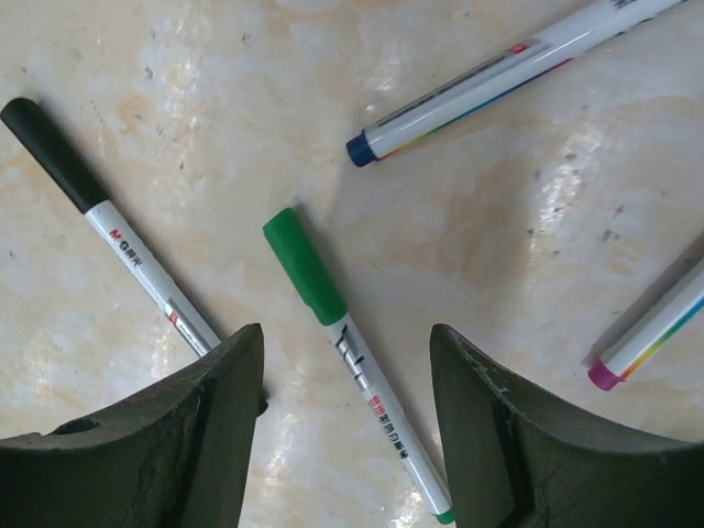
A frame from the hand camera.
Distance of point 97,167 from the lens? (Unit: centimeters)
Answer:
17.3 centimeters
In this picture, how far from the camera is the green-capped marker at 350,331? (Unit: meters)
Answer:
0.171 meters
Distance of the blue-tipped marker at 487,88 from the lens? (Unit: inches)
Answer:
4.9 inches
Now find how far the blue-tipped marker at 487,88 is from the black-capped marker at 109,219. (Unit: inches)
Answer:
5.3 inches
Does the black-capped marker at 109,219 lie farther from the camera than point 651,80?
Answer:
Yes
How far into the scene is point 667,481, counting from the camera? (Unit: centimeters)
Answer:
4.0 centimeters
